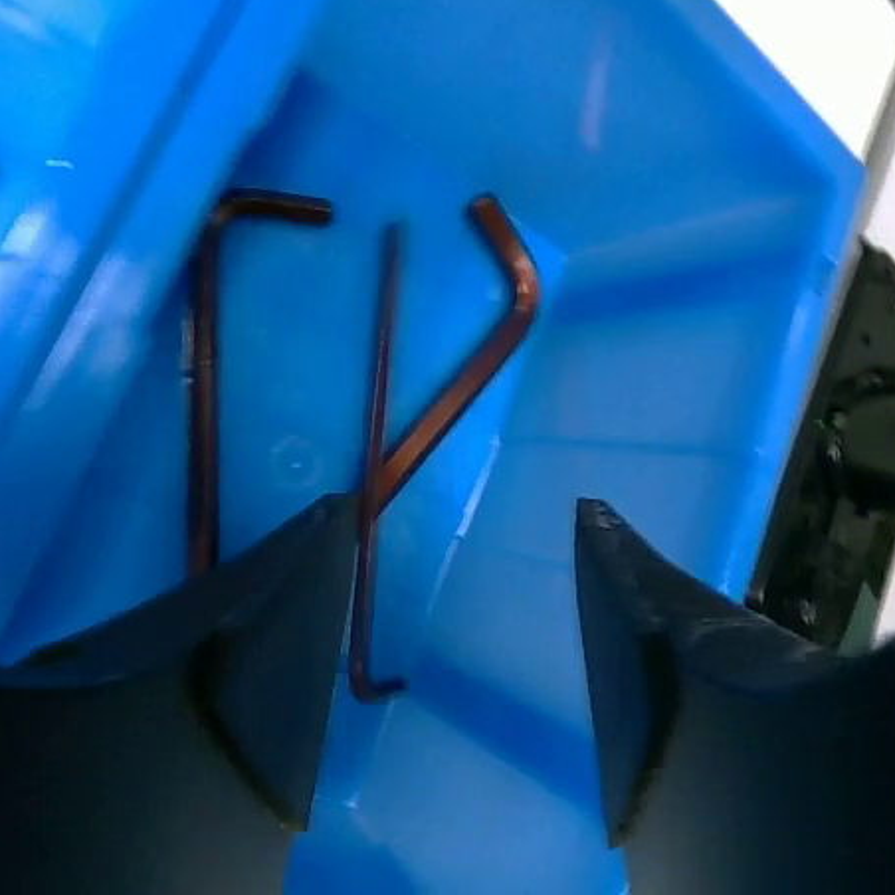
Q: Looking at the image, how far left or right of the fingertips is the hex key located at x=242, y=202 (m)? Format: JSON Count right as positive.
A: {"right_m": -0.066}
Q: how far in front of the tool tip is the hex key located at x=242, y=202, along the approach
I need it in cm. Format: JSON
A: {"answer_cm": 10.6}
